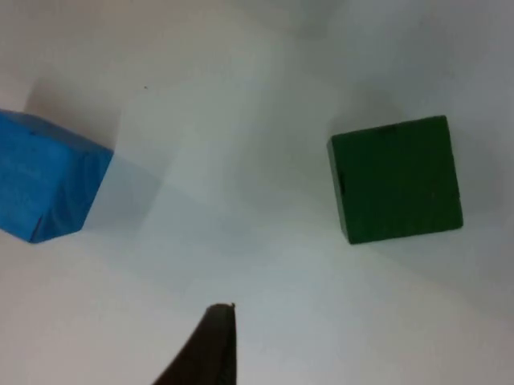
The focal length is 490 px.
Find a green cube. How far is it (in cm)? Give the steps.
Pixel: (393, 178)
Endpoints: (385, 125), (404, 236)
Size in the image = sqrt((404 - 385)**2 + (236 - 125)**2) = 113 px
Real size ~ 4.8 cm
Distance = focal length * real size / size in the image = 490 * 4.8 / 113 = 20.8 cm
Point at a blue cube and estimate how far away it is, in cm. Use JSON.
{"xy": [48, 176], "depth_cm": 22.1}
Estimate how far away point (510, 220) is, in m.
0.249
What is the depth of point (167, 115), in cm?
26.3
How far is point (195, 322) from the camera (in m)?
0.269
